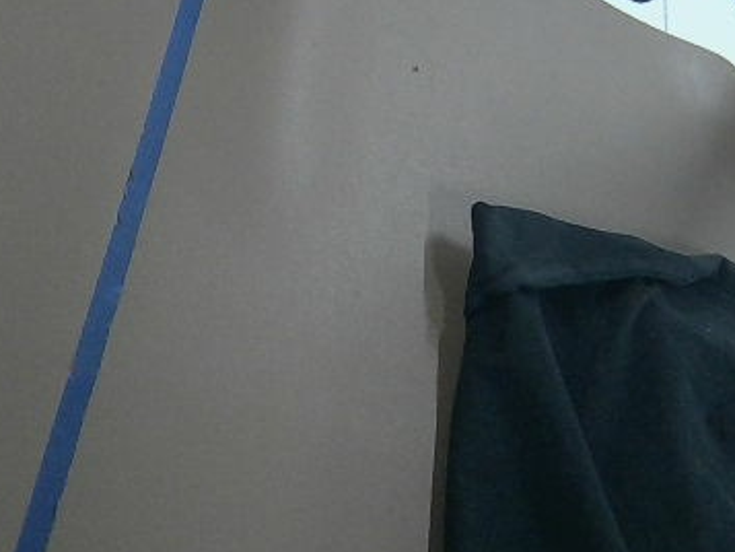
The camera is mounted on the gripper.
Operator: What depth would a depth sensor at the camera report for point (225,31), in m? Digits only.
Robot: 0.430
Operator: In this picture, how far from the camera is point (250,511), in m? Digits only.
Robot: 0.362
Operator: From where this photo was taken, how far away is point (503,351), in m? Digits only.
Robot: 0.437
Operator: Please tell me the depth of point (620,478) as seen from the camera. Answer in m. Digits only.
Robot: 0.452
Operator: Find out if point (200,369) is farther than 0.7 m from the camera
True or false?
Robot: False.
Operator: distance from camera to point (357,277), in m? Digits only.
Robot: 0.424
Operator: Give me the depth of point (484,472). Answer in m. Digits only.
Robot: 0.415
